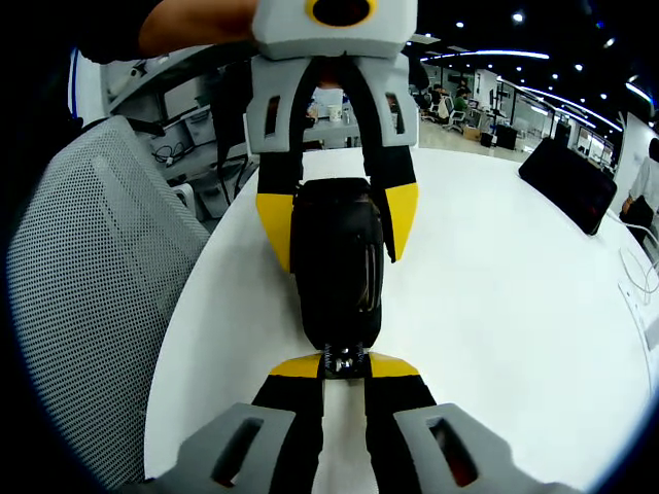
Behind point (394, 122), at a greater camera distance, sits point (255, 353), by 21 mm.
Seen from the camera, the end hook near (345, 358) lies at a depth of 110 mm.
Between point (209, 141) and point (392, 360), the nearer to the camera turns out to be point (392, 360).
